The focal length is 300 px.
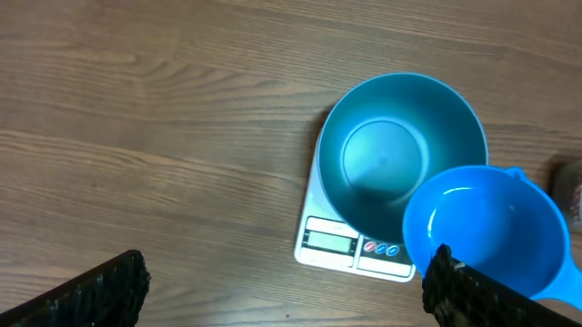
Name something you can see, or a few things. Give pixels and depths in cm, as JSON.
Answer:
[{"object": "scoop", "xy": [473, 218], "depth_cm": 20.1}, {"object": "table", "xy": [136, 136], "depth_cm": 37.5}, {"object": "scale", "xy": [332, 241], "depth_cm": 36.2}, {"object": "bowl", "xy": [382, 163], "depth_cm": 34.7}]

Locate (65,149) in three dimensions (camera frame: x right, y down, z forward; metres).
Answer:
(-0.288, -0.019, 0.371)

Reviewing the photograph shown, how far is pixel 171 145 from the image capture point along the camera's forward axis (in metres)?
0.376

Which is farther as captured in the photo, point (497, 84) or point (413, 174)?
point (497, 84)

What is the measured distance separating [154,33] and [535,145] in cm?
52.6

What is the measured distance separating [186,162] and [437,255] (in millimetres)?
336

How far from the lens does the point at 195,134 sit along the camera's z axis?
1.240 ft

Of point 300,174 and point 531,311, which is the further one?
point 300,174

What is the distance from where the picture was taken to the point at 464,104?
0.933ft

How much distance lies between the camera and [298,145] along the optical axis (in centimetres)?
38.2

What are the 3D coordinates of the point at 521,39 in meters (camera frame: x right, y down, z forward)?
(0.311, -0.169, 0.396)

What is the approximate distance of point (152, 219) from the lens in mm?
373

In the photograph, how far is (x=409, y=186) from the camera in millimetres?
346

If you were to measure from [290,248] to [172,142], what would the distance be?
20.3 centimetres

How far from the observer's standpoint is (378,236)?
28.8cm

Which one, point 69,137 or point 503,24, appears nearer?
point 69,137

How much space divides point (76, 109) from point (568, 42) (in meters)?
0.657

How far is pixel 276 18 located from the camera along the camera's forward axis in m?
0.386
